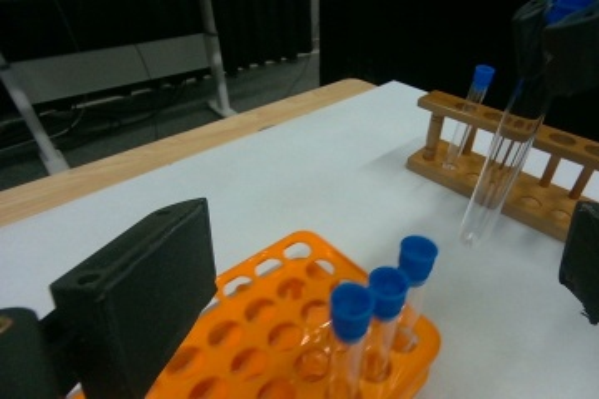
1. What's the end-to-end length of the blue cap near (351, 296), in centimetres? Answer in a sentence.
The actual length of the blue cap near (351, 296) is close to 2.2 cm.
2. Grasp planning: width of the blue cap near (351, 296), in centimetres? Answer in a sentence.
The breadth of the blue cap near (351, 296) is about 1.4 cm.
